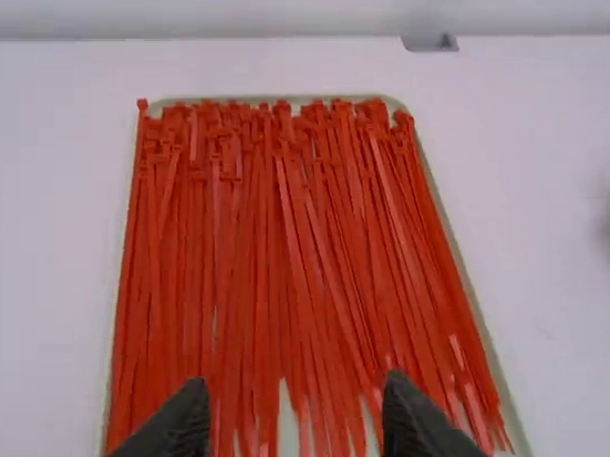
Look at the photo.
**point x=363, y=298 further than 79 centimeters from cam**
No.

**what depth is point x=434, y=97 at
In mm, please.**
It's about 473 millimeters away.

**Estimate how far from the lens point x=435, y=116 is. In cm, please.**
About 45.4 centimeters.

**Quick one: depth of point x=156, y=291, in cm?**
It's roughly 30.6 centimeters from the lens.

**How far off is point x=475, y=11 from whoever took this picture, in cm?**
Its depth is about 54.6 centimeters.

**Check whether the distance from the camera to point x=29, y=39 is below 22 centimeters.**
No.

